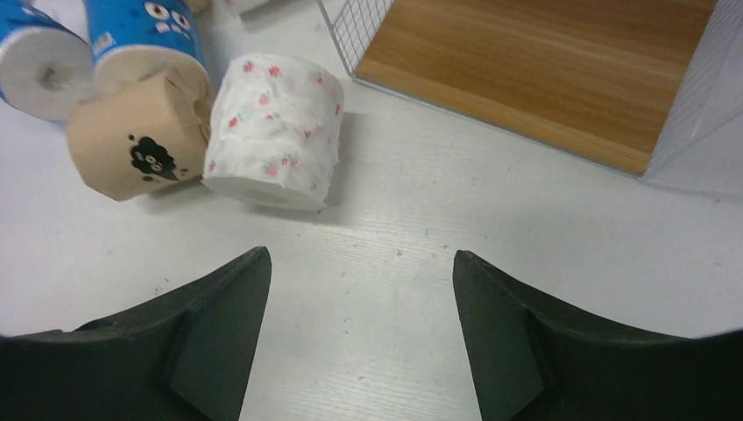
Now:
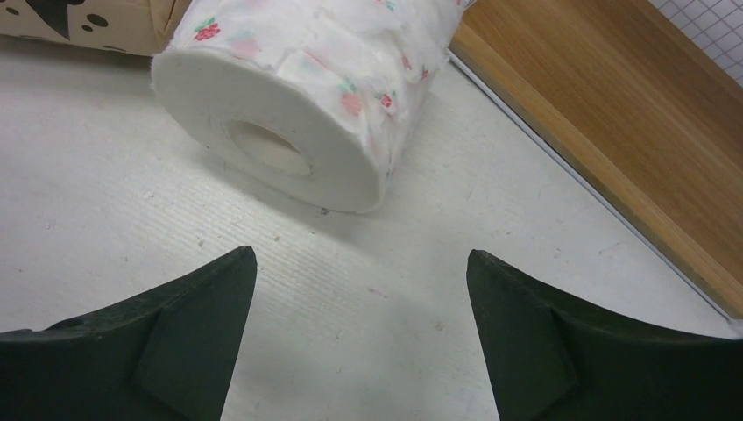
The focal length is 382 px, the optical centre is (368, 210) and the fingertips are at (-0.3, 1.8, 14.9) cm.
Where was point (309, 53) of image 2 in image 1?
[246, 159]
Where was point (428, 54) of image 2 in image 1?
[306, 124]
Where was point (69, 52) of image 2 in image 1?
[184, 181]
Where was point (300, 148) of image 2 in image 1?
[270, 192]
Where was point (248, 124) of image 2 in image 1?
[250, 190]
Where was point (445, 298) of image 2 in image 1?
[400, 236]
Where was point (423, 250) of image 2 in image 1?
[380, 212]
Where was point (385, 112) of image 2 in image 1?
[287, 166]
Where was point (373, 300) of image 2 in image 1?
[357, 250]
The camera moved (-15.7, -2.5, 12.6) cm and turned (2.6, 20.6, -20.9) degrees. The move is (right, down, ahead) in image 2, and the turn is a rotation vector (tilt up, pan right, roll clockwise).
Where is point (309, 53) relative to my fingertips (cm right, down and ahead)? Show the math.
In image 1: (246, 159)
Lens distortion: small
With the camera's turn undone = (246, 159) rotated by (-2.6, -20.6, 20.9) degrees = (103, 92)
Parallax in x = 103 - 309 = -206 px
Pixels from centre = 103 - 368 = -265 px
Depth = (focal length * move right - pixels from centre * move ahead) / parallax = (382 * (-15.7) - (-265) * 12.6) / (-206) = (-5997.4 - (-3339)) / (-206) = -2658.4 / (-206) = 12.9 cm
Right of the camera = (x - centre x) * depth / focal length = (309 - 368) * 12.9 / 382 = -2.0 cm
Down from the camera = (y - centre y) * depth / focal length = (53 - 210) * 12.9 / 382 = -5.3 cm
From the fingertips = (right, down, depth) - fingertips = (-2.0, -5.3, 12.9) - (-0.3, 1.8, 14.9) = (-1.7, -7.1, -2.0) cm
Between the fingers? no
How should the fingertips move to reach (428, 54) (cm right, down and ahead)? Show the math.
In image 1: (306, 124)
Lens distortion: small
With the camera's turn undone = (306, 124) rotated by (-2.6, -20.6, 20.9) degrees = (192, 88)
Parallax in x = 192 - 428 = -236 px
Pixels from centre = 192 - 368 = -176 px
Depth = (focal length * move right - pixels from centre * move ahead) / parallax = (382 * (-15.7) - (-176) * 12.6) / (-236) = (-5997.4 - (-2217.6)) / (-236) = -3779.8 / (-236) = 16.0 cm
Right of the camera = (x - centre x) * depth / focal length = (428 - 368) * 16.0 / 382 = 2.5 cm
Down from the camera = (y - centre y) * depth / focal length = (54 - 210) * 16.0 / 382 = -6.5 cm
From the fingertips = (right, down, depth) - fingertips = (2.5, -6.5, 16.0) - (-0.3, 1.8, 14.9) = (2.8, -8.3, 1.1) cm
Between the fingers? no
